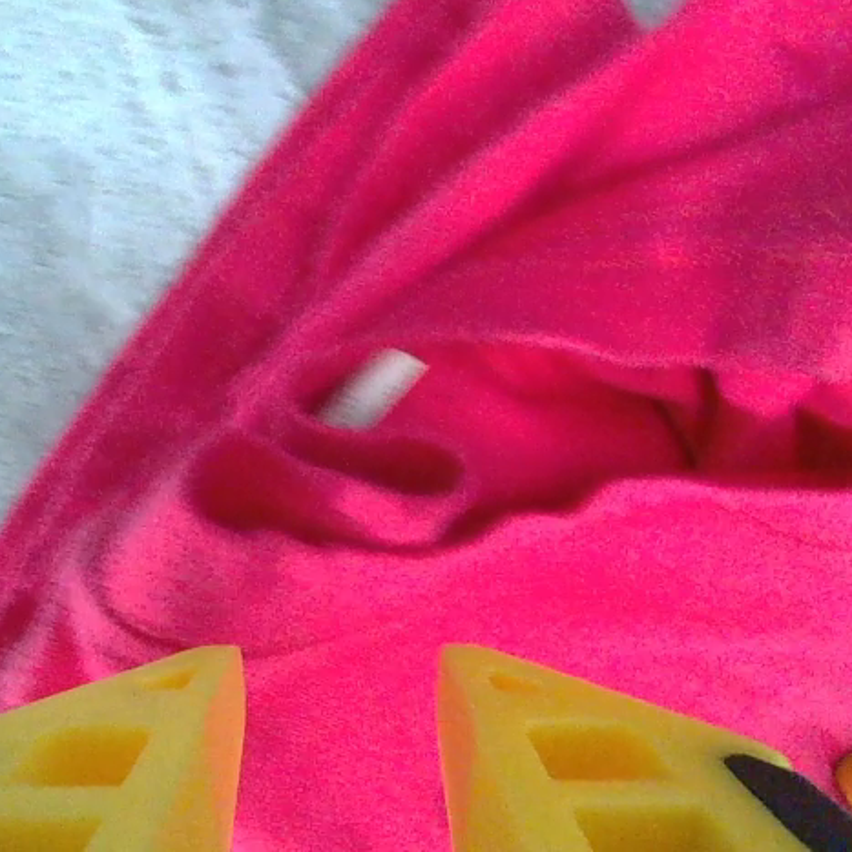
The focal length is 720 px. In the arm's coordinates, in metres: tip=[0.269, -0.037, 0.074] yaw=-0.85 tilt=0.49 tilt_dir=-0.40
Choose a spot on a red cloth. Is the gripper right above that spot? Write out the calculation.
Red cloth: pixel (513, 148)
Spot straight below the gripper: (260, 583)
Offset right in the image ≈ 0.063 m
Offset up in the image ≈ 0.073 m
Image right, in the arm's axes = (cos(yaw), sin(yaw)) = (cos(-0.85), sin(-0.85)) = (0.660, -0.751)
Image up, in the arm's axes = (-sin(yaw), cos(yaw)) = (0.751, 0.660)
Move = offset right × image right + offset up × image up = 0.063 × (0.660, -0.751) + 0.073 × (0.751, 0.660) = (0.096, 0.001) m
New position = tip + move = (0.269, -0.037) + (0.096, 0.001) = (0.365, -0.036) m
Distance to move = √(0.096² + 0.001²) = 0.096 m
Lined up (within 0.02 m)? 0.096 ≥ 0.02, so no
